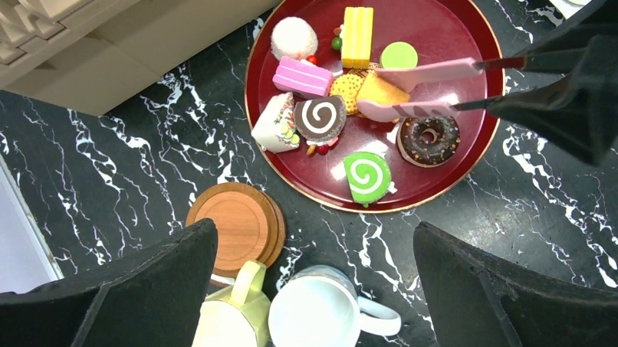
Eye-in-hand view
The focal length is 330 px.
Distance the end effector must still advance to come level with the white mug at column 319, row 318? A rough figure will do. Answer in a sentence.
Counting only the direction the gripper points, the white mug at column 319, row 318 is ahead of the jaw tips by 3 centimeters.

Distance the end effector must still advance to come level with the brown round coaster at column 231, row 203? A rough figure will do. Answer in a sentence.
Counting only the direction the gripper points, the brown round coaster at column 231, row 203 is ahead of the jaw tips by 15 centimeters.

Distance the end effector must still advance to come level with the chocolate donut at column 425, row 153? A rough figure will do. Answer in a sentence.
Counting only the direction the gripper points, the chocolate donut at column 425, row 153 is ahead of the jaw tips by 18 centimeters.

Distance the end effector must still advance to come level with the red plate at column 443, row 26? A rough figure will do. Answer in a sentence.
Counting only the direction the gripper points, the red plate at column 443, row 26 is ahead of the jaw tips by 33 centimeters.

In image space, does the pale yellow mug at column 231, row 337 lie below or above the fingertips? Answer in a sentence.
In the picture, the pale yellow mug at column 231, row 337 is below the fingertips.

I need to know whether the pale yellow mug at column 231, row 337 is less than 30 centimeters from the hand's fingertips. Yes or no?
yes

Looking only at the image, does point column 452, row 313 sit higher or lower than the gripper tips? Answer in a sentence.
Point column 452, row 313 is lower in the image.

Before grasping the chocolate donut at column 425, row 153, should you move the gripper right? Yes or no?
yes

